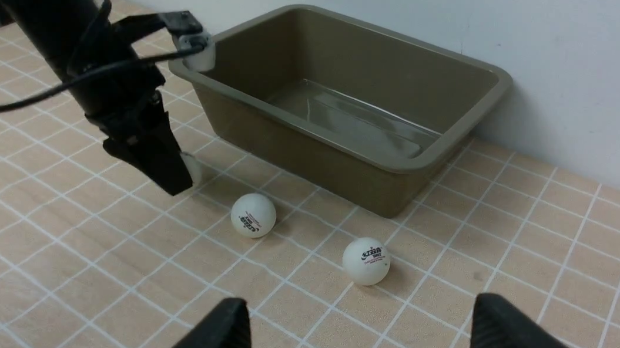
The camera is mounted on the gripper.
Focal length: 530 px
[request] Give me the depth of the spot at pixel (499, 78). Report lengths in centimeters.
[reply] roughly 54.5 centimeters
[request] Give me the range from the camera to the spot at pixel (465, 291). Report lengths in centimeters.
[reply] roughly 43.6 centimeters
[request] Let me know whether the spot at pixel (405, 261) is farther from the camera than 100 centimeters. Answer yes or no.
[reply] no
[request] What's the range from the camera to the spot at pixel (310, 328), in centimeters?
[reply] roughly 40.8 centimeters
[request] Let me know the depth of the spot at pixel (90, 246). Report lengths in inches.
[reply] roughly 18.8 inches
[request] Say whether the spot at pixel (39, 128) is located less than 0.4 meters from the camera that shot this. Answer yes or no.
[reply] no
